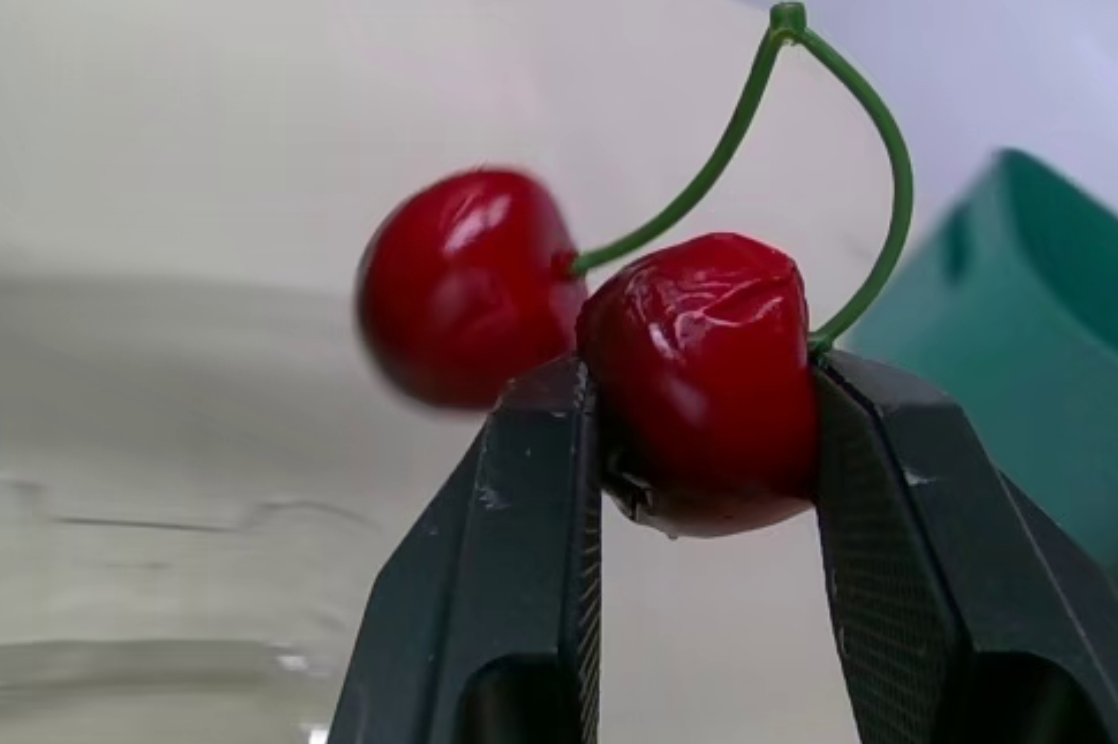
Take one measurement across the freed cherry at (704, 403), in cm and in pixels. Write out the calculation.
Real span ≈ 3.0 cm
Edges: (678, 245), (726, 533)
Apparent span = √((726 − 678)² + (533 − 245)²) = 292 px
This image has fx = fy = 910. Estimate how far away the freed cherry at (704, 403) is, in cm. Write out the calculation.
Depth = focal length × real span / apparent span = 910 × 3.0 / 292 = 9.3 cm
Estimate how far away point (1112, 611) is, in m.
0.061
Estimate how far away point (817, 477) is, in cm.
9.0
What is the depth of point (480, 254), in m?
0.102
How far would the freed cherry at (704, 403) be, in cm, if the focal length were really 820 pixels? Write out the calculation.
Depth = focal length × real span / apparent span = 820 × 3.0 / 292 = 8.4 cm
